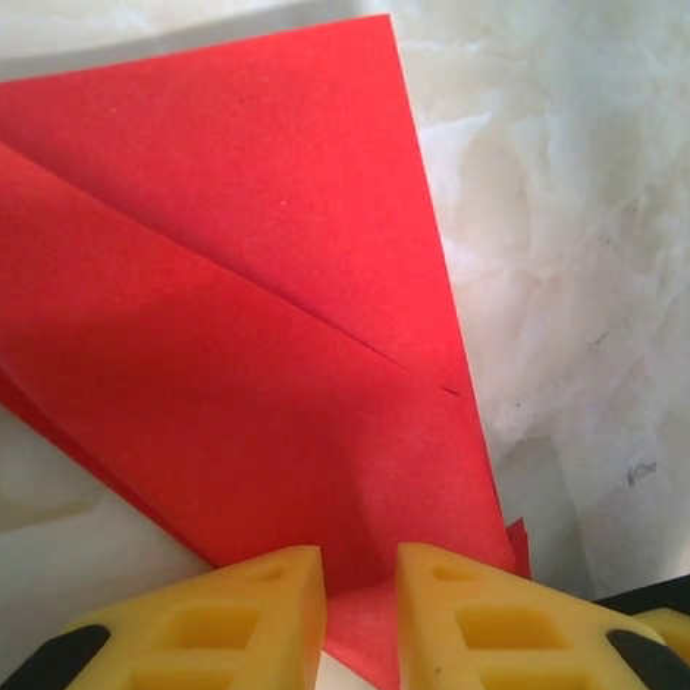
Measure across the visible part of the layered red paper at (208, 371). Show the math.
True span ≈ 7.0 cm
Edges: (20, 416), (455, 314)
Apparent span = √((455 − 20)² + (416 − 314)²) = 447 px
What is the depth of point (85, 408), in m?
0.07
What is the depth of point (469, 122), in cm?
10.6
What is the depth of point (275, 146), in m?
0.08
